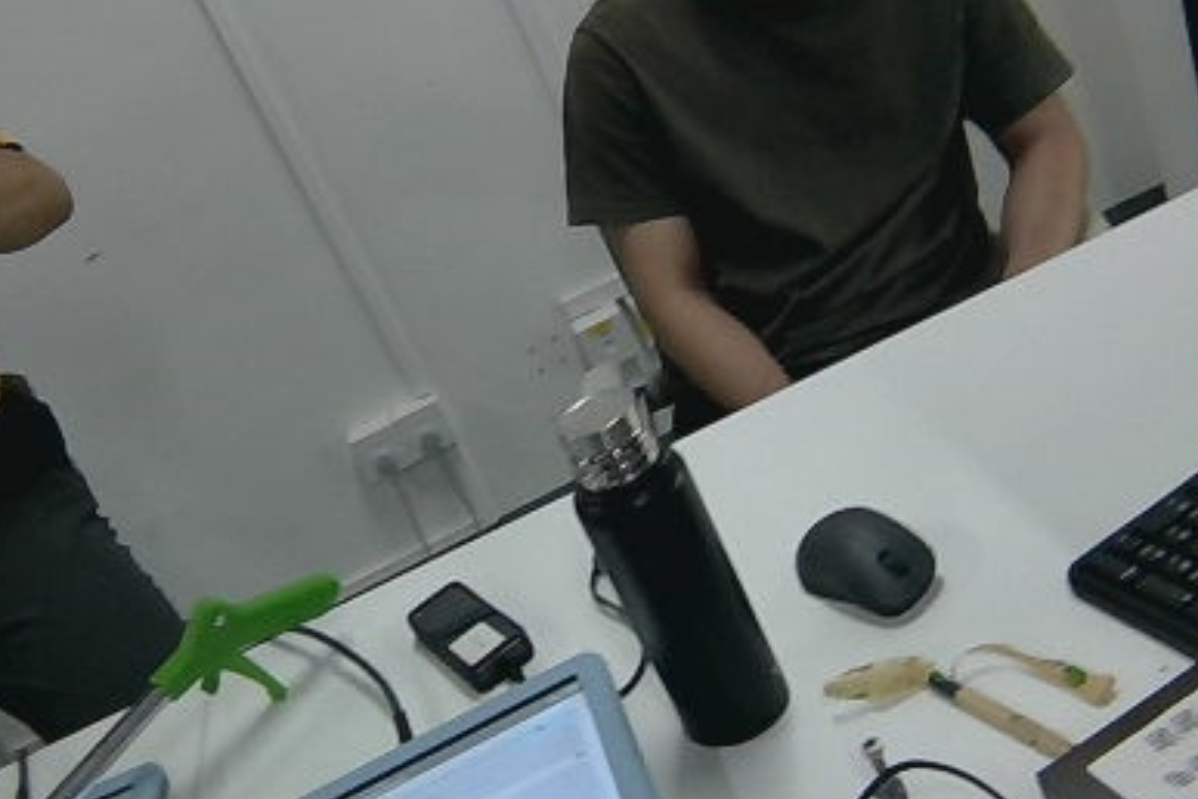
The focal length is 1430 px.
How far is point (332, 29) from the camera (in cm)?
222.8
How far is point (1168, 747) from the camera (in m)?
0.638
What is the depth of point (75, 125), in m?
2.226
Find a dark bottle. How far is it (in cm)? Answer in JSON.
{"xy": [645, 518], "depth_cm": 79.6}
